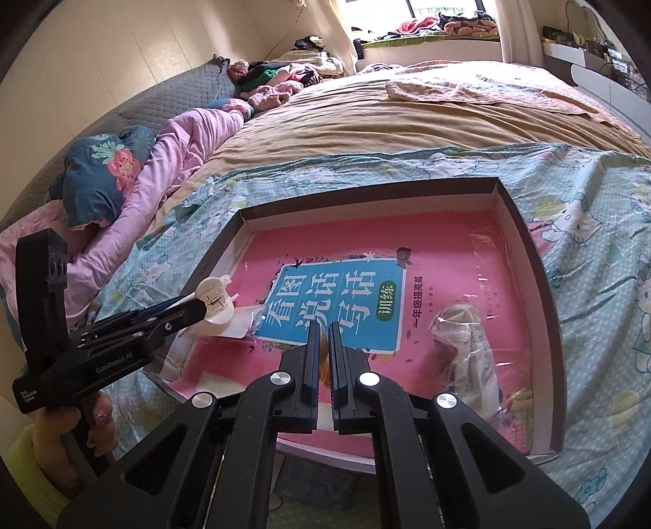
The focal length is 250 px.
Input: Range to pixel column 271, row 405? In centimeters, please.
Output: about 6.6 cm
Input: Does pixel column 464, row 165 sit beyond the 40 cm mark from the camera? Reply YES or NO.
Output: NO
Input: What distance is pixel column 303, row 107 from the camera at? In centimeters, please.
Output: about 90.0 cm
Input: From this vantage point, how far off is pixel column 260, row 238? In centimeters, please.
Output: about 30.4 cm
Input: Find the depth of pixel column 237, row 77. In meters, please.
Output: about 1.528 m
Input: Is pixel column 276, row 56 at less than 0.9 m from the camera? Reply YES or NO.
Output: NO
